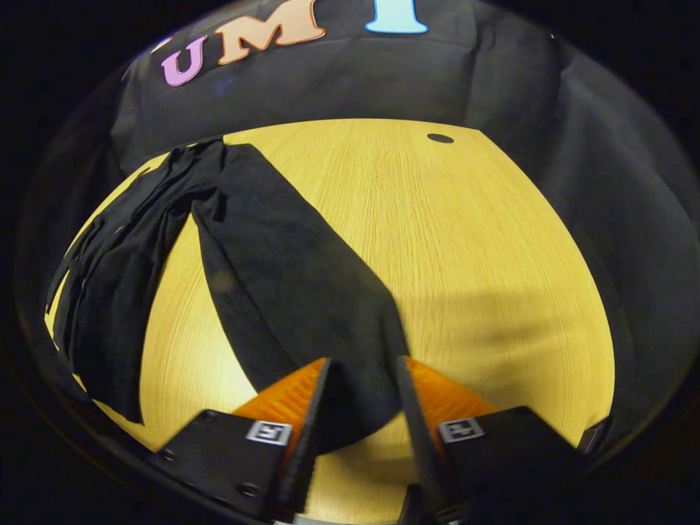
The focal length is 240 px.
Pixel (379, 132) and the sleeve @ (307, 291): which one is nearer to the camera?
sleeve @ (307, 291)

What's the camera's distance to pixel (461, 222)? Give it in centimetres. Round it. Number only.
25

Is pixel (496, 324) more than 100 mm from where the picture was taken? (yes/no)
Yes.

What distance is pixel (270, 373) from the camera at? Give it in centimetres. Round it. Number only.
15

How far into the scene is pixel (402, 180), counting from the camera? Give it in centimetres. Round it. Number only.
31

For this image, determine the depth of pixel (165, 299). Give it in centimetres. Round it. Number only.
21

